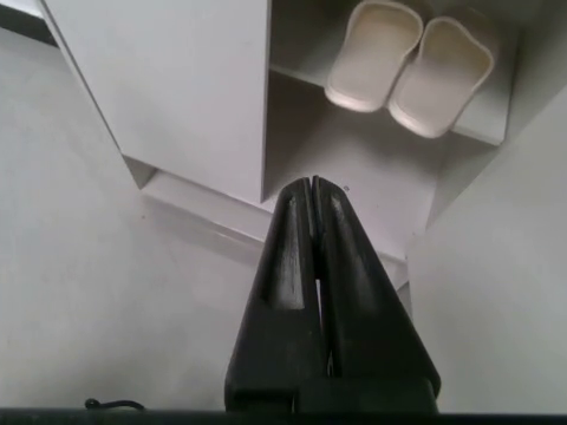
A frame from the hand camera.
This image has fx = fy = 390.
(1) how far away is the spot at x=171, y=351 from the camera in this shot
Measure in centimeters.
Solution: That's 68.8 centimeters.
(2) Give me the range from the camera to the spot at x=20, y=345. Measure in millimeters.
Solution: 687 millimeters from the camera.
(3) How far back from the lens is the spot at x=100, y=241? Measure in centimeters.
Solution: It's roughly 77.7 centimeters from the lens.
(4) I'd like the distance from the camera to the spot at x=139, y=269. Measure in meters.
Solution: About 0.752 meters.
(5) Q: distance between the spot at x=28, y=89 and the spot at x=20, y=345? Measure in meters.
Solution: About 0.616 meters apart.
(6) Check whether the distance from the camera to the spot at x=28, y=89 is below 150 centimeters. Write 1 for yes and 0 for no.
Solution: 1
